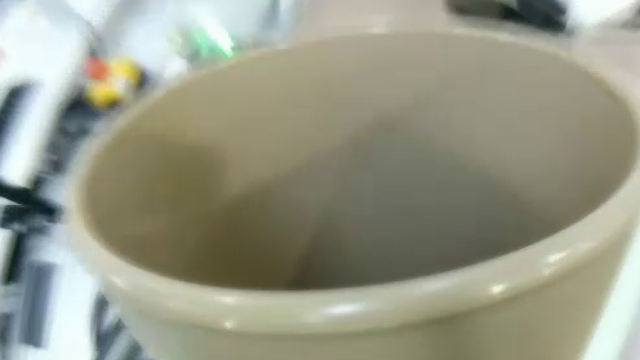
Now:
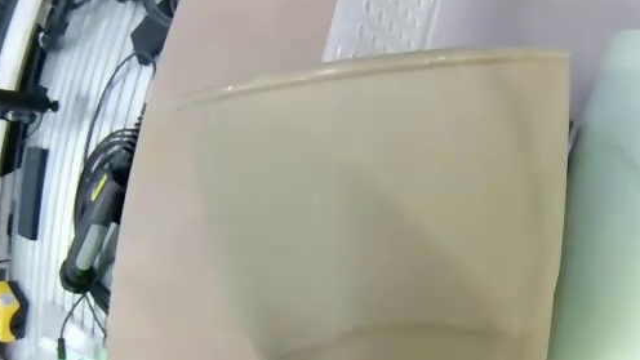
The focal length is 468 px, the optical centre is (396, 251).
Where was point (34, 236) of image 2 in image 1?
[38, 346]
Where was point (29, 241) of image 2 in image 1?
[30, 352]
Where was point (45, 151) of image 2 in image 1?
[53, 266]
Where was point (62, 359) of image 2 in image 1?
out of view
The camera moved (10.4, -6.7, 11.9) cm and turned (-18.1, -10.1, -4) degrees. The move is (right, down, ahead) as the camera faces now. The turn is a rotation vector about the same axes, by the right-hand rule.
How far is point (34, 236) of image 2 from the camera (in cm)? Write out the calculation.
In image 1: (38, 346)
Lens distortion: too large to triangulate
Depth by eye ≈ 59.6 cm
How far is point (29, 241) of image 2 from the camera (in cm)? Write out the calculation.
In image 1: (30, 352)
Lens distortion: too large to triangulate
Depth by eye ≈ 61.1 cm
